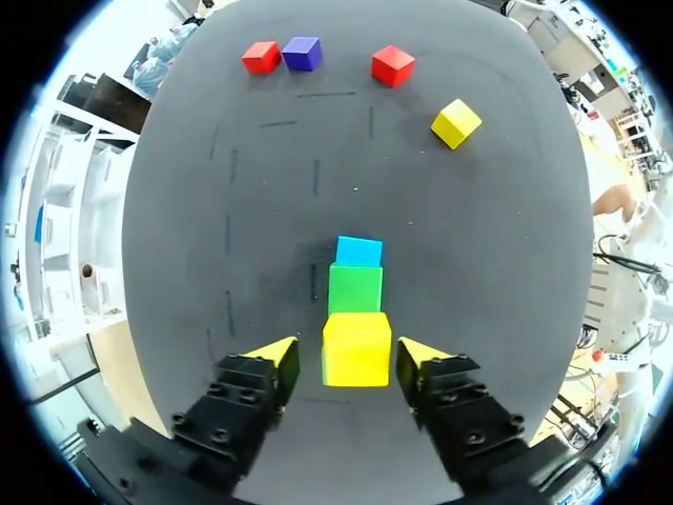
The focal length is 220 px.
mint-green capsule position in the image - Can't see any mint-green capsule.
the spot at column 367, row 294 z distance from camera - 121 millimetres.
